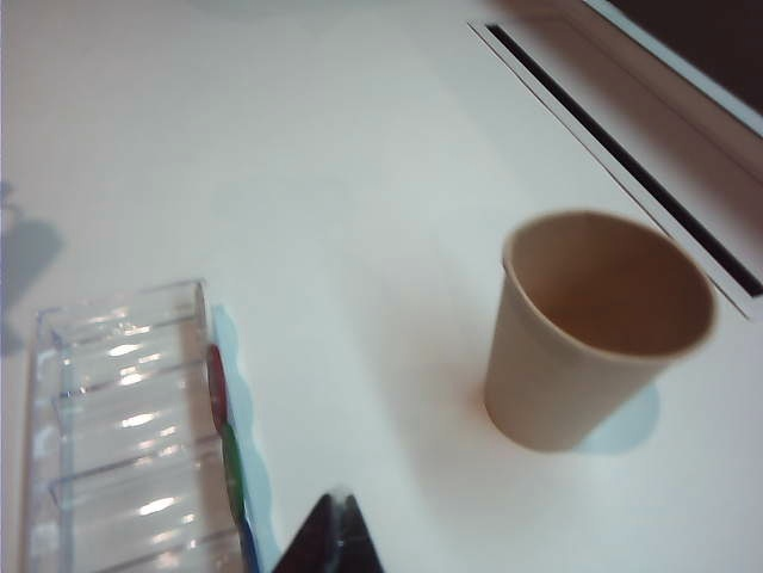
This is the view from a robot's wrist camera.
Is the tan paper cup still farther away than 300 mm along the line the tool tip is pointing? No
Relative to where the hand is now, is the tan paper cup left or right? Right
